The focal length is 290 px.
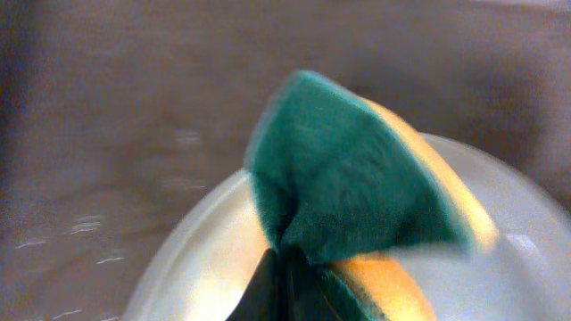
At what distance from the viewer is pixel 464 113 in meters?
0.150

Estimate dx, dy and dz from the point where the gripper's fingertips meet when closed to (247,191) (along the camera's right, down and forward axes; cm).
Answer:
(-1.5, -2.1, 2.7)

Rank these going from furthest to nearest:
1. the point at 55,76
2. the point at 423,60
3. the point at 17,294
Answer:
the point at 423,60 > the point at 55,76 > the point at 17,294

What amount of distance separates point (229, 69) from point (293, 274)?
0.100m

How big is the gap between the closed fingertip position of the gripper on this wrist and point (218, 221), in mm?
36

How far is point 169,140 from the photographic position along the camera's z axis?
0.414ft

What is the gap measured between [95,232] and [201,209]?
1.64 inches

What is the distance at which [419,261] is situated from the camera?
12.6 centimetres

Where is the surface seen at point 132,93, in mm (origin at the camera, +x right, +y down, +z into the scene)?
(-69, -31, 129)

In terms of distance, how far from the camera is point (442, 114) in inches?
5.83

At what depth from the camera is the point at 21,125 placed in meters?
0.120

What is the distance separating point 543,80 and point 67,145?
0.245 metres

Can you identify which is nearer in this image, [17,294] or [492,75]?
[17,294]

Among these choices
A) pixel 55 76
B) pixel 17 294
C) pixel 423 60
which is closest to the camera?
pixel 17 294

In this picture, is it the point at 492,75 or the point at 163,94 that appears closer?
the point at 163,94

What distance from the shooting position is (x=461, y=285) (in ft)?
0.413

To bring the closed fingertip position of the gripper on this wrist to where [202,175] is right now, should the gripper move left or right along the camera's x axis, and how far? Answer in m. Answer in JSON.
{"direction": "left", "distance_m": 0.035}

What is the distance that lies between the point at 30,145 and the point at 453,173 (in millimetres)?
186

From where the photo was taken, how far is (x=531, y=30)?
17.0 centimetres

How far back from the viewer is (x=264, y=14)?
0.484 feet

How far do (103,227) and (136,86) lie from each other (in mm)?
63

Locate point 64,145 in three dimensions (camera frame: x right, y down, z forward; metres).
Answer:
(-0.092, -0.007, 0.120)

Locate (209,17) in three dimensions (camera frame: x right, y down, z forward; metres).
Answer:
(-0.038, -0.071, 0.143)

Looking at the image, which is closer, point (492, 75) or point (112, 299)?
point (112, 299)

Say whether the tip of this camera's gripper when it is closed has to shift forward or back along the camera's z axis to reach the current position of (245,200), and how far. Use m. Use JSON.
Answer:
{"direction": "forward", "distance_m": 0.026}

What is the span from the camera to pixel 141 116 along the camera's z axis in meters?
0.127

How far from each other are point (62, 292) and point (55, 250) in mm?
16
